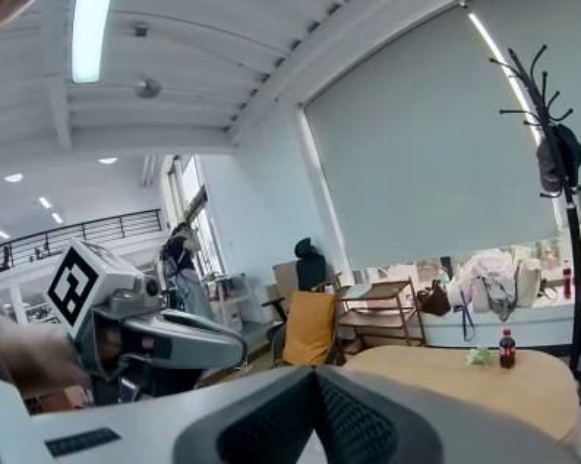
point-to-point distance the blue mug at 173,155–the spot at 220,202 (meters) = Not found
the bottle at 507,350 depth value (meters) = 0.50
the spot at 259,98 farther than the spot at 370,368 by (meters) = 1.43
